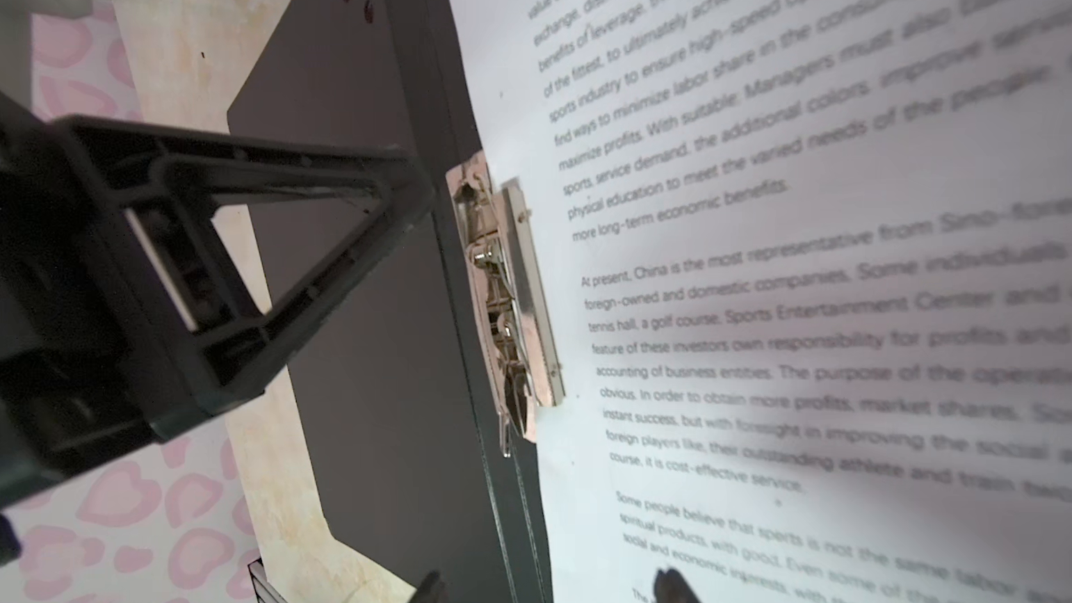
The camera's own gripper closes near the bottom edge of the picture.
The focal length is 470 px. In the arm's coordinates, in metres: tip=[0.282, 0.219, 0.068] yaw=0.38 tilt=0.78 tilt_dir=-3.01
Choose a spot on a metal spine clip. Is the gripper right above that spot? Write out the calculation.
Metal spine clip: pixel (504, 281)
Where the gripper would land: (676, 479)
Error right in the picture ≈ -0.067 m
Error up in the picture ≈ 0.044 m
Picture right, in the arm's axes = (cos(yaw), sin(yaw)) = (cos(0.38), sin(0.38)) = (0.929, 0.371)
Picture up, in the arm's axes = (-sin(yaw), cos(yaw)) = (-0.371, 0.929)
Move = error right × picture right + error up × picture up = -0.067 × (0.929, 0.371) + 0.044 × (-0.371, 0.929) = (-0.079, 0.016) m
Target = tip + move = (0.282, 0.219) + (-0.079, 0.016) = (0.203, 0.235) m
Length of the move = √((-0.079)² + 0.016²) = 0.081 m
Lined up (within 0.02 m)? 0.081 ≥ 0.02, so no
